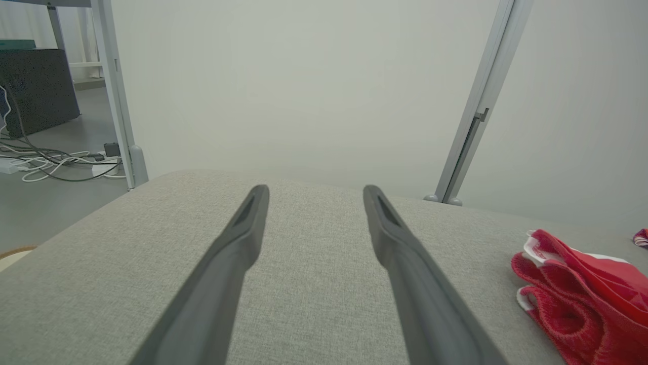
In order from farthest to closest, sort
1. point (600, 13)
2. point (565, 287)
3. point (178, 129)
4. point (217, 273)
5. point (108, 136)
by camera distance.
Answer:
point (108, 136), point (178, 129), point (600, 13), point (565, 287), point (217, 273)

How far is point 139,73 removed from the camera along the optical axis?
2.452 feet

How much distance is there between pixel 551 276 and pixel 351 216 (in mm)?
225

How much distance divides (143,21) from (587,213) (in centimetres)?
138.6

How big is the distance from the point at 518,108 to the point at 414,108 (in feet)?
0.84

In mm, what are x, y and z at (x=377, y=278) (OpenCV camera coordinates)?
(55, 112, 259)

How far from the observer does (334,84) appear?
26.23 inches

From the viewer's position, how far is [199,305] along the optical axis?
0.185 feet

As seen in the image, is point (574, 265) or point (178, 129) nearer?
point (574, 265)

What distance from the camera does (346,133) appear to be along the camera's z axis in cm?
71.7

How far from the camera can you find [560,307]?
0.21 m

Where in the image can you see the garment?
[582,289]

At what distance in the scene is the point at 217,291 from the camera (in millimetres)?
61

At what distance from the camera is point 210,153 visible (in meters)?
0.82

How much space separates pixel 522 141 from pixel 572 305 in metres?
0.58

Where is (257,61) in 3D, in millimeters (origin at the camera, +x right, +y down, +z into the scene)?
(-181, -300, 675)

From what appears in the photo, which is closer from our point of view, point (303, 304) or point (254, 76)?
point (303, 304)

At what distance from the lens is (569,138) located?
0.62m
